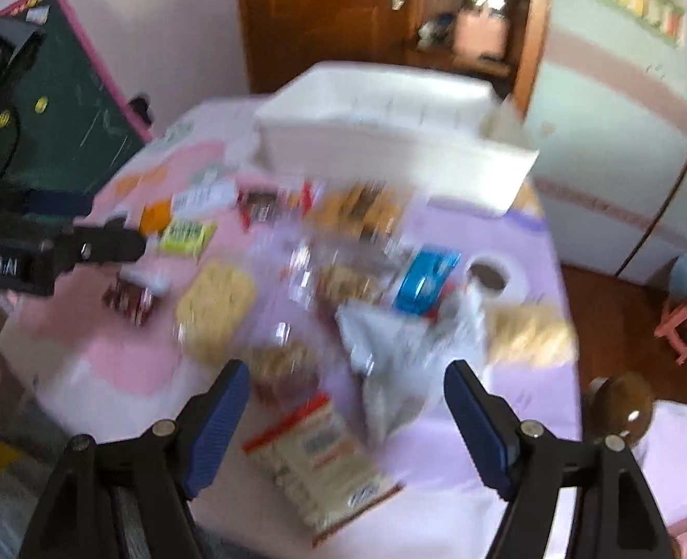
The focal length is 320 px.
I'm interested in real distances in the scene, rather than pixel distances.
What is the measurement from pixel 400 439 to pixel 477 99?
494 mm

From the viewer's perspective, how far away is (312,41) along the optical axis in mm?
1256

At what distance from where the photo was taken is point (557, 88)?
65.1cm

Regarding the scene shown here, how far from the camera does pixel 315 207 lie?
0.964 feet

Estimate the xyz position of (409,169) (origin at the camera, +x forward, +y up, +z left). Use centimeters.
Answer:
(31.6, 11.5, -6.9)

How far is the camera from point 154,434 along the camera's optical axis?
0.224 feet

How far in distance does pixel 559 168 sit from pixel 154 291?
3.801 feet

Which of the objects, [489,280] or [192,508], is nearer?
[192,508]

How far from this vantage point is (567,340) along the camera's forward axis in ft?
0.644

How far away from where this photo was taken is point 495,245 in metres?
0.305

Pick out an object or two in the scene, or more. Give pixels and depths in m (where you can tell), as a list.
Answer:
- silver bag (397, 363): 0.178 m
- small pink stool (682, 327)
- red-edged packet (319, 457): 0.176 m

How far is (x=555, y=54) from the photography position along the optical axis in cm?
57.1

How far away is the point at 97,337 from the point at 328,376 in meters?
0.235

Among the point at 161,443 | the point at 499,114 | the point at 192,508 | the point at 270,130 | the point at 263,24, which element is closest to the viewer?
the point at 161,443

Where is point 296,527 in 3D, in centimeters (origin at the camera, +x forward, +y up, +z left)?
(15.6, -15.9, 3.1)

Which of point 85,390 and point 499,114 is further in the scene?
point 499,114

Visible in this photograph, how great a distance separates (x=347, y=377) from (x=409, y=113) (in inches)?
17.67

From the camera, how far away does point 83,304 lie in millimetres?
266
